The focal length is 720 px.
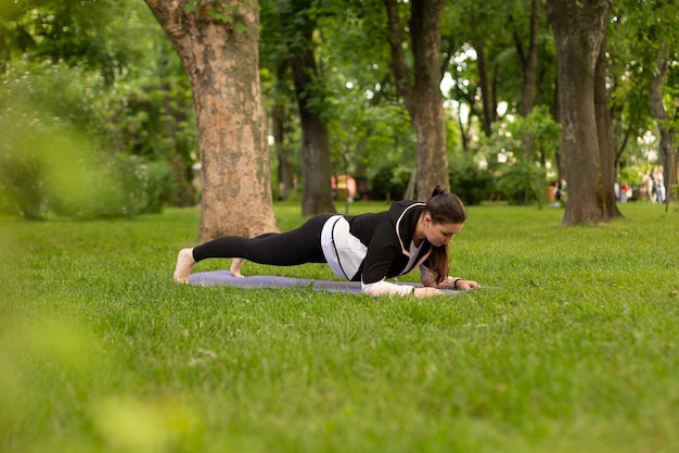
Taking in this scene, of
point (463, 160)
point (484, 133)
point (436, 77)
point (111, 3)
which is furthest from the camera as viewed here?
point (484, 133)

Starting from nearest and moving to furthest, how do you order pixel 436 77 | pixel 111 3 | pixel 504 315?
pixel 504 315 < pixel 111 3 < pixel 436 77

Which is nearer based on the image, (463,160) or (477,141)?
(477,141)

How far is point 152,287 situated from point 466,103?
40586 millimetres

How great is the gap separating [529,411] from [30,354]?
77.1 inches

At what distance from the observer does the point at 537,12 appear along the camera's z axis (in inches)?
1086

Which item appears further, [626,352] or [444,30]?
[444,30]

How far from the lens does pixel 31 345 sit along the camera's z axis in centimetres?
242

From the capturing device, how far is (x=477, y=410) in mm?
2711

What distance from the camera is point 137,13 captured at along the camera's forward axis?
29.2 metres

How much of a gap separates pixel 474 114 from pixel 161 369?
143ft

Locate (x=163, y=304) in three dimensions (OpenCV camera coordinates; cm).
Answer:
(-135, 60, 555)

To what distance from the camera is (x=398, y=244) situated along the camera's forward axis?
564cm

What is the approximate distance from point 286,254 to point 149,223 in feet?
47.8

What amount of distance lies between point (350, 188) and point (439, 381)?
40627mm

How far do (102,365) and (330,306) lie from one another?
212 centimetres

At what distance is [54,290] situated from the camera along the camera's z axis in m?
6.43

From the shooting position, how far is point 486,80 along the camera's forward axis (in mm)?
34094

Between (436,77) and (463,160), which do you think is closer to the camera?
(436,77)

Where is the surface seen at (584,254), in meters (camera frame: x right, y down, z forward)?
(2.94, 0.34, 8.70)

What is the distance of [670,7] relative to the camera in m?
13.4

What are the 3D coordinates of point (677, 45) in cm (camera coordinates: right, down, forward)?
(711, -381, 1522)

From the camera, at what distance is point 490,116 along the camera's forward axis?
118 ft
